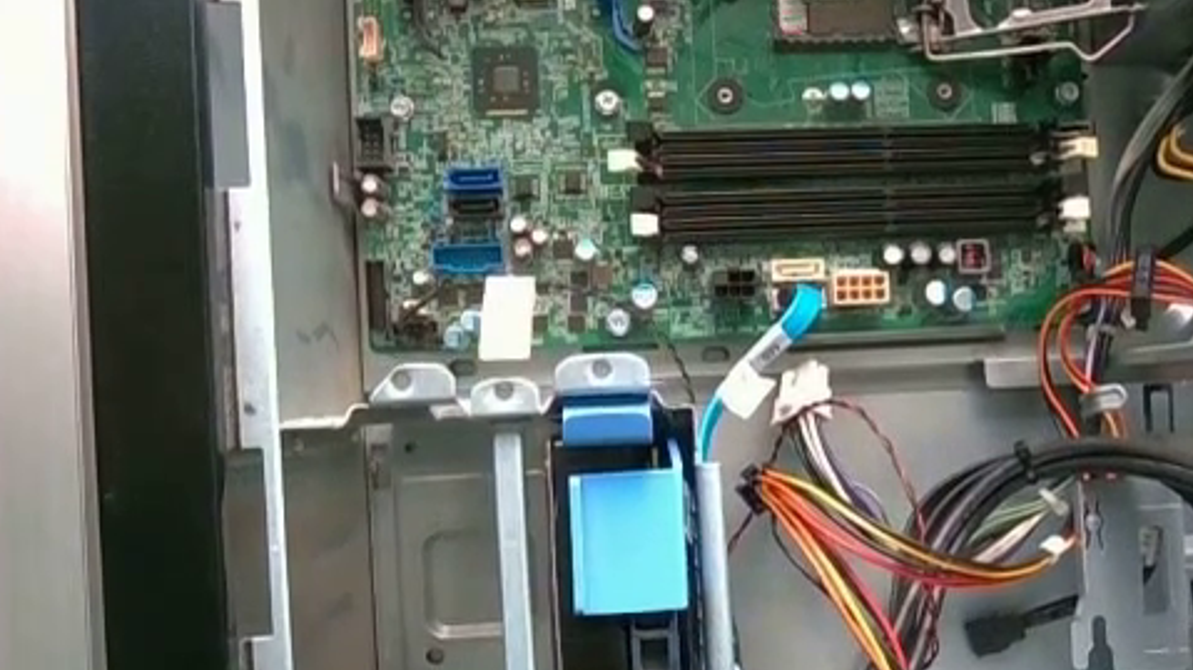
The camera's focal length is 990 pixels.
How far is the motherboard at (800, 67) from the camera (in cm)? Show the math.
Actual span ~ 24.3 cm
Opposite edges: (357, 67), (1079, 67)
Span in pixels = 1079 - 357 = 722 px
Distance from the camera = focal length * actual span / span in pixels = 990 * 24.3 / 722 = 33.3 cm
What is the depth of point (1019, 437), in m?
0.35
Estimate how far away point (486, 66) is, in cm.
32.0
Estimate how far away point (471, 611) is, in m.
0.33
